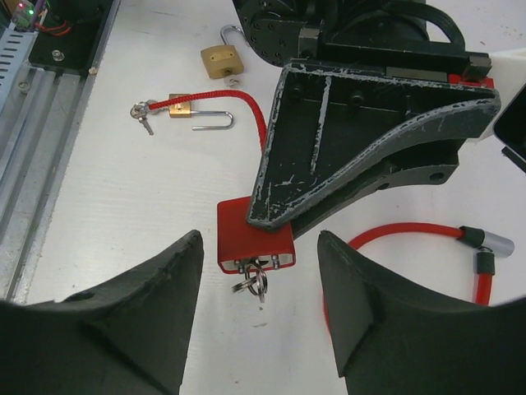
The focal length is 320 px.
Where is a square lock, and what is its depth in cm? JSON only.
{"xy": [222, 61], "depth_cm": 41.8}
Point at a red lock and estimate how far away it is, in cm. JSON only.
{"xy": [243, 243], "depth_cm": 13.8}
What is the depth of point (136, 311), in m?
0.066
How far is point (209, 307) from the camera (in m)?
0.329
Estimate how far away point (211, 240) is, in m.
0.353
